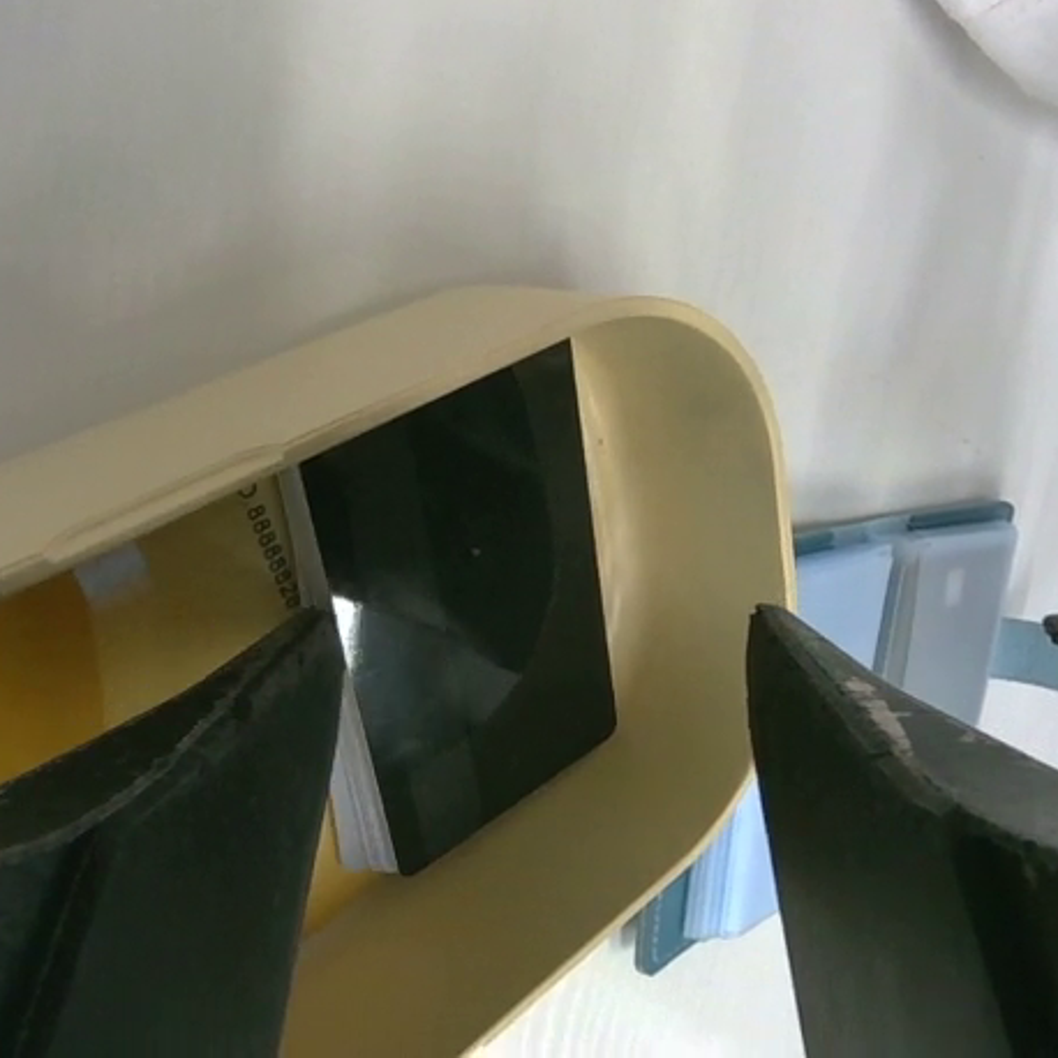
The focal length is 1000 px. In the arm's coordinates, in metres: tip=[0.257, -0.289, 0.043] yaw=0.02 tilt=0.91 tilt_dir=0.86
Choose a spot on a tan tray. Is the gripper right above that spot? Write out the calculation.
Tan tray: pixel (453, 941)
Where the gripper would land: (458, 595)
Gap right in the picture ~ -0.014 m
Gap up in the picture ~ -0.050 m
Picture right, in the arm's axes = (cos(yaw), sin(yaw)) = (cos(0.02), sin(0.02)) = (1.000, 0.020)
Picture up, in the arm's axes = (-sin(yaw), cos(yaw)) = (-0.020, 1.000)
Move = gap right * picture right + gap up * picture up = -0.014 * (1.000, 0.020) + (-0.050) * (-0.020, 1.000) = (-0.013, -0.050) m
Target = tip + move = (0.257, -0.289) + (-0.013, -0.050) = (0.244, -0.339) m
Length of the move = sqrt((-0.013)**2 + (-0.050)**2) = 0.052 m
Lined up (within 0.02 m)? 0.052 >= 0.02, so no
